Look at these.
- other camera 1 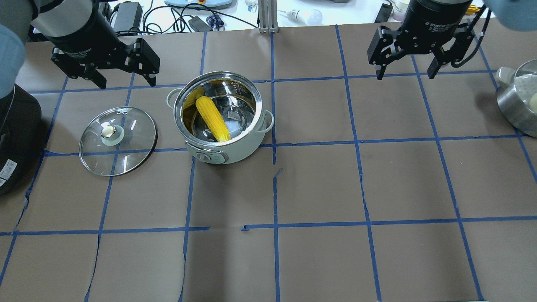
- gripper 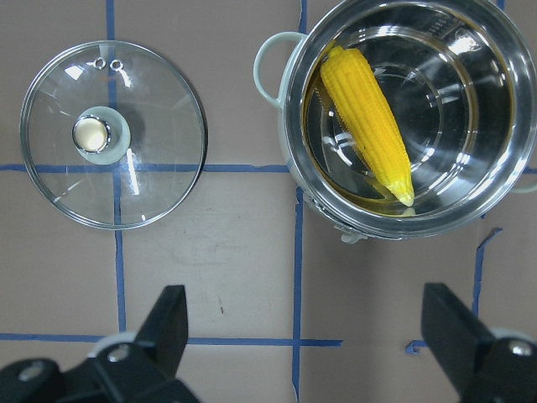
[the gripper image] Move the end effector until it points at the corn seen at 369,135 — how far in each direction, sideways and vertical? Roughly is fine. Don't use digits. right eight centimetres / up five centimetres
